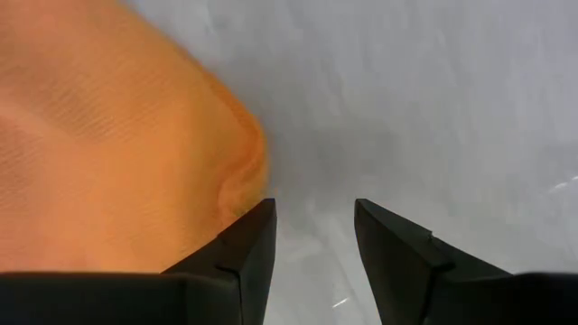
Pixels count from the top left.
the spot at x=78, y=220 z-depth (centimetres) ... 11.3
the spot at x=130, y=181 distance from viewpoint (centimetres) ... 11.0
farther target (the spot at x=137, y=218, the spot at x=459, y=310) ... spot at x=137, y=218
